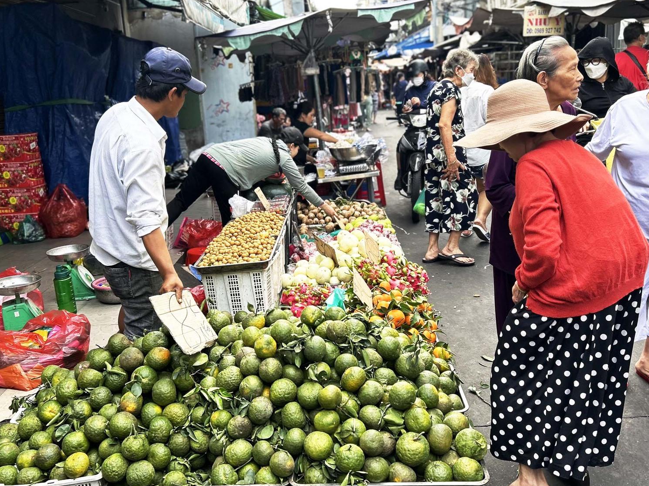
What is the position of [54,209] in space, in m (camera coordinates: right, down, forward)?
(-3.49, -0.43, 7.40)

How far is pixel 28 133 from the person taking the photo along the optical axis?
7.57 meters

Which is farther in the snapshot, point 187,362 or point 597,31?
point 597,31

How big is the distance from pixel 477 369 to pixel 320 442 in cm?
218

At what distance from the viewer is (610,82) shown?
5.64 meters

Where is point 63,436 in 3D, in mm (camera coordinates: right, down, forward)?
(-1125, 833, 2483)

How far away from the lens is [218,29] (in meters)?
9.18

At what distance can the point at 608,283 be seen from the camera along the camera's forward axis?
2.43 meters

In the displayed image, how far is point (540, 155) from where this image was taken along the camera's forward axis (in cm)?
245

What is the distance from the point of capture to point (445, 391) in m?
2.82

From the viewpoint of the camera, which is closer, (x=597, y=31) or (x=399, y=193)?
(x=399, y=193)

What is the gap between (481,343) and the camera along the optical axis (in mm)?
4656

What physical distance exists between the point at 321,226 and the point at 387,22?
283 inches

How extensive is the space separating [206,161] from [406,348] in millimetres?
3250

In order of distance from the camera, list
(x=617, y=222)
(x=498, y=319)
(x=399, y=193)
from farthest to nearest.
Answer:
(x=399, y=193) → (x=498, y=319) → (x=617, y=222)

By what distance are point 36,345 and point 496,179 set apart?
120 inches

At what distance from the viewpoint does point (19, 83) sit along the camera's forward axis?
746 cm

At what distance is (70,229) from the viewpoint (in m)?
7.47

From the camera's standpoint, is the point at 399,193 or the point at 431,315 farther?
the point at 399,193

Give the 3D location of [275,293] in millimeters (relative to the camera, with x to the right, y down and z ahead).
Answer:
(-378, 385, 4456)

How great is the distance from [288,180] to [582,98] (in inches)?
113

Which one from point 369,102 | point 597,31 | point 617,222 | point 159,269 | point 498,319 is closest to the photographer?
point 617,222

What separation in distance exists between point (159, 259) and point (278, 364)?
807mm
